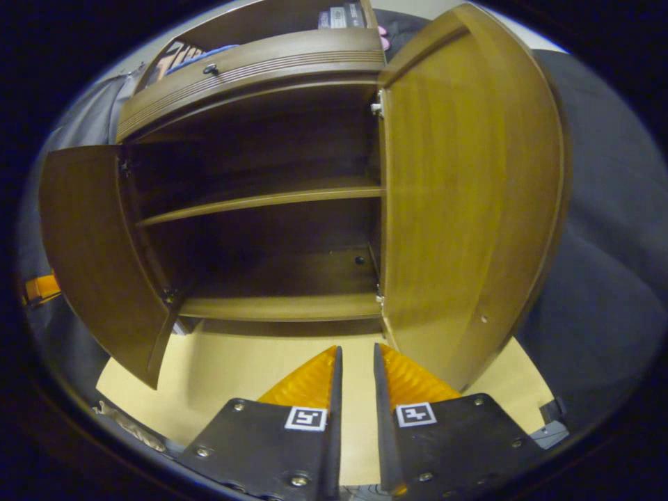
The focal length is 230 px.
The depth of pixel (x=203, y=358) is 430 mm.
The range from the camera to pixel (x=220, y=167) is 545 mm.
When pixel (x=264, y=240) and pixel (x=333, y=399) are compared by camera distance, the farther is pixel (x=264, y=240).
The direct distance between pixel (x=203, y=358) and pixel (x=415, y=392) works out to 560 mm.
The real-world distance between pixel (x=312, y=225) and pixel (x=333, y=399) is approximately 607 mm.
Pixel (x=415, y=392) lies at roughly 76 mm from the camera.
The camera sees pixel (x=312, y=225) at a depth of 660 mm.
